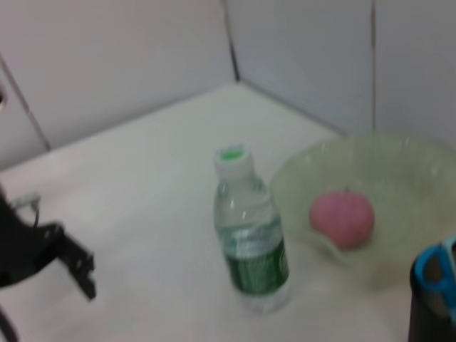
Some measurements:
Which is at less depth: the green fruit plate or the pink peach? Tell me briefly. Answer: The pink peach, I think.
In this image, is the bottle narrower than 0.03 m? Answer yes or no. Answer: no
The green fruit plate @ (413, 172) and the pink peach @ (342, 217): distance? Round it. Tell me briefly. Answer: 0.13 m or so.
